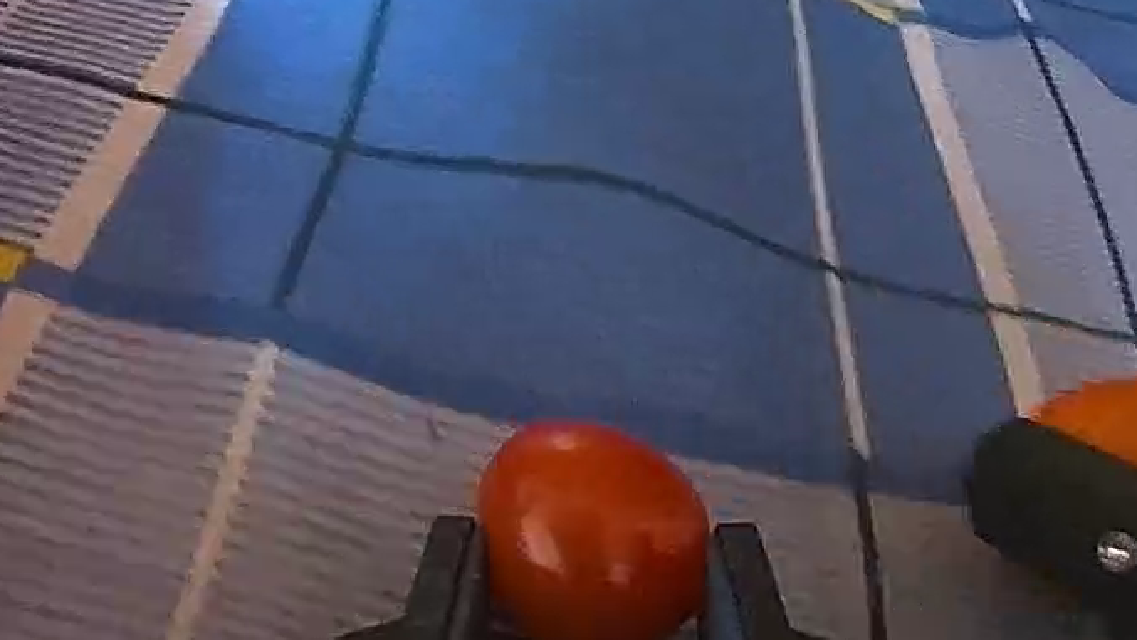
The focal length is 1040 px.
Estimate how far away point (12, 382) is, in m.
0.128
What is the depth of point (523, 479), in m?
0.115
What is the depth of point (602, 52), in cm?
21.3
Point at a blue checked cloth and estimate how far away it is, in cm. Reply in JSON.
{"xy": [388, 150], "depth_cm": 18.1}
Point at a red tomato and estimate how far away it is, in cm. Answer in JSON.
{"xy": [593, 521], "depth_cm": 11.1}
